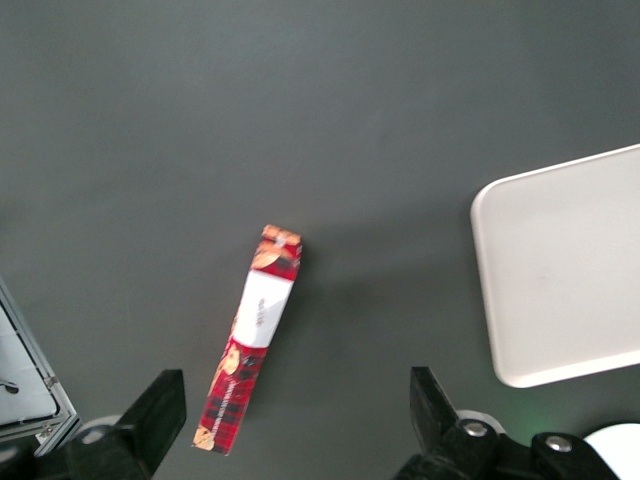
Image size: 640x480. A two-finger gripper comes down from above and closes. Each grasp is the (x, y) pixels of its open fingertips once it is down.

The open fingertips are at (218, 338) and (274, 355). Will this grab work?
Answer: Yes

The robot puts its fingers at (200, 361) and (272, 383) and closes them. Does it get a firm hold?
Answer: Yes

